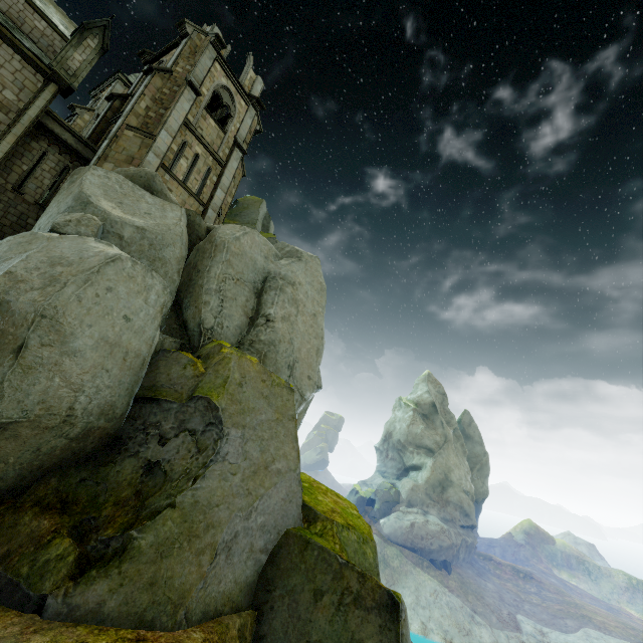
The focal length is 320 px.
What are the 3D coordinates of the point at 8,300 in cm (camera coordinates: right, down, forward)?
(-696, -46, 715)

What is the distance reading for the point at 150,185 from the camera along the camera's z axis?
46.2 feet

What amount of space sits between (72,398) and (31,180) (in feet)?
42.4

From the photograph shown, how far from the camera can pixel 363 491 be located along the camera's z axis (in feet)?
156

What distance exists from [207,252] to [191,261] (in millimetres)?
1063

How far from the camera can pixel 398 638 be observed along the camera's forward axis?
24.3ft

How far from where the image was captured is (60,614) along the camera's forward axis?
5.84 metres

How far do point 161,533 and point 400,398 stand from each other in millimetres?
59346

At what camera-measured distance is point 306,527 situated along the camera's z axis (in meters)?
9.80

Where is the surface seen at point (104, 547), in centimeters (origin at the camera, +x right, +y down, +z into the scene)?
(-463, 482, 688)

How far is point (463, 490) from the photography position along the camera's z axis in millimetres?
48594

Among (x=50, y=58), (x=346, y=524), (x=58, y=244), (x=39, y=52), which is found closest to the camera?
(x=58, y=244)

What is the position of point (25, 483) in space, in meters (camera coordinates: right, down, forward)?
(-6.88, 3.77, 7.47)

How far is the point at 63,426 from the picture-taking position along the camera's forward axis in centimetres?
759

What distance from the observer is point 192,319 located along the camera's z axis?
13.5 meters

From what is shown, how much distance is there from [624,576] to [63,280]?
81.4 meters

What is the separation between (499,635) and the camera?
32.3 m

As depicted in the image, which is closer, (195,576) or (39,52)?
(195,576)

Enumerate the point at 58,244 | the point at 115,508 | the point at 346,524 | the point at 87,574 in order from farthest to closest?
the point at 346,524
the point at 58,244
the point at 115,508
the point at 87,574

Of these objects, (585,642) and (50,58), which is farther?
(585,642)

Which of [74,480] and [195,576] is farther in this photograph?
[74,480]

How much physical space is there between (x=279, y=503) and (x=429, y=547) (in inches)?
1604

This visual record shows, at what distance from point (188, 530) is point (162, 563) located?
0.74 metres
